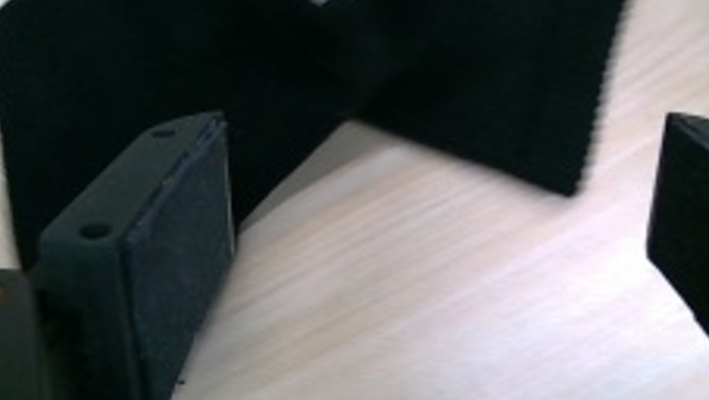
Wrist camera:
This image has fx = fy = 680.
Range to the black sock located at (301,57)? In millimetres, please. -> 186 millimetres.
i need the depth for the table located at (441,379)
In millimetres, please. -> 187 millimetres.
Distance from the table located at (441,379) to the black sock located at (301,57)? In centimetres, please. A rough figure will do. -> 10 centimetres.
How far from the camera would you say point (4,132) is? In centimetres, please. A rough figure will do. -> 18 centimetres.
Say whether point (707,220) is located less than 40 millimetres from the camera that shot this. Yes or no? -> No.
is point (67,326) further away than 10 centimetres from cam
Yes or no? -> No.
